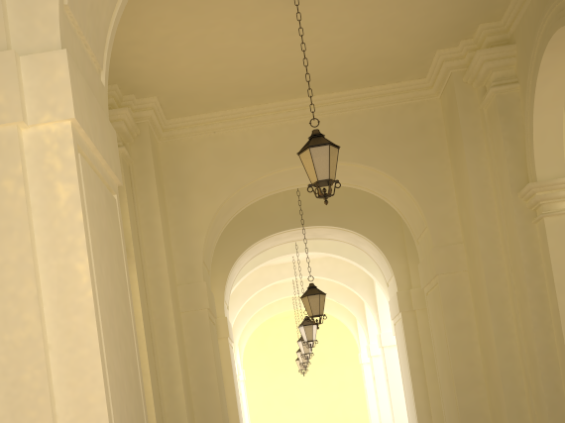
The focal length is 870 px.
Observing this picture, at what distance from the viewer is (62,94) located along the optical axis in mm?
5253

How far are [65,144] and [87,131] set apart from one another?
359mm

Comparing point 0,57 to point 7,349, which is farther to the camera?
point 0,57

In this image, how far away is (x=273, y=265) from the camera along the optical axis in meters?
27.4

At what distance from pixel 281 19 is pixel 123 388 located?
6.96m

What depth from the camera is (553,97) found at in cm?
1148

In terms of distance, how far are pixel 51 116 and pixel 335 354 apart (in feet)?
116

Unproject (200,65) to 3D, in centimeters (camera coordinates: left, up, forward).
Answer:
(113, 195, 1231)

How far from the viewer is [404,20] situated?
12.0 m

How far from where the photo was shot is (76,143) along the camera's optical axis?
532 cm

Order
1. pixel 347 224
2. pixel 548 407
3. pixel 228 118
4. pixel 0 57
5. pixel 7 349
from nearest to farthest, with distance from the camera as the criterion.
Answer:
pixel 7 349, pixel 0 57, pixel 548 407, pixel 228 118, pixel 347 224

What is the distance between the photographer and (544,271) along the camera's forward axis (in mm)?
11779

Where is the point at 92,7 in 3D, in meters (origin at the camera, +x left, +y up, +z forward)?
(1.31, 1.38, 6.23)

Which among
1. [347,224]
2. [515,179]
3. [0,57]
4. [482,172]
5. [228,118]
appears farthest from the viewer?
[347,224]

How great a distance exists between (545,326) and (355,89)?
15.7ft

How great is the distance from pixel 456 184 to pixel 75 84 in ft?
30.2

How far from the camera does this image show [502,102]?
1236 centimetres

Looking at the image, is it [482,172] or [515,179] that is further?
[482,172]

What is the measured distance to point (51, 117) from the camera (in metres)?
5.22

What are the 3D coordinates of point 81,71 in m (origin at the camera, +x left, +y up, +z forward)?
(1.33, 0.91, 5.90)

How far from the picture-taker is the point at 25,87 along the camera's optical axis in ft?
17.3

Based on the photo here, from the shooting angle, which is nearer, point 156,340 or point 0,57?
point 0,57

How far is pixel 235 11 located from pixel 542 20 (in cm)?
360
